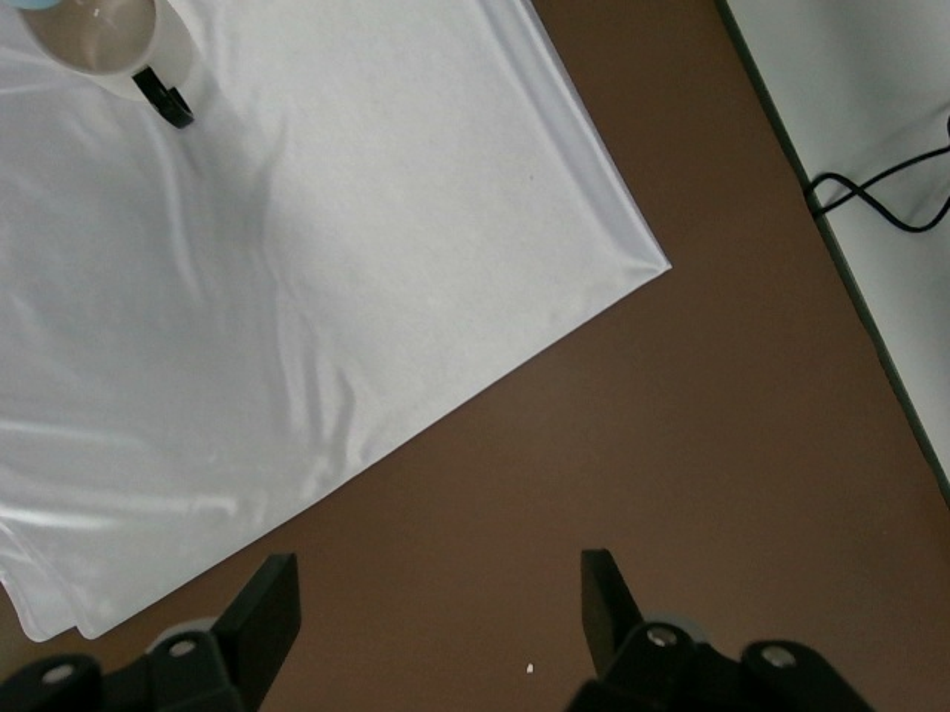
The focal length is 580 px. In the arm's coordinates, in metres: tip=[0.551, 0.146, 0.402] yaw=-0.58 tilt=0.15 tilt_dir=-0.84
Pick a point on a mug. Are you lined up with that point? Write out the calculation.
Mug: at (134, 66)
Spot straight below the gripper: (401, 356)
Gap right in the image ≈ -0.186 m
Gap up in the image ≈ 0.229 m
Image right, in the arm's axes = (cos(yaw), sin(yaw)) = (cos(-0.58), sin(-0.58)) = (0.836, -0.548)
Image up, in the arm's axes = (-sin(yaw), cos(yaw)) = (0.548, 0.836)
Move = gap right * image right + gap up * image up = -0.186 * (0.836, -0.548) + 0.229 * (0.548, 0.836) = (-0.030, 0.293) m
Target = tip + move = (0.551, 0.146) + (-0.030, 0.293) = (0.521, 0.439) m
Length of the move = sqrt((-0.030)^2 + 0.293^2) = 0.295 m
Lined up (within 0.02 m)? 0.295 >= 0.02, so no
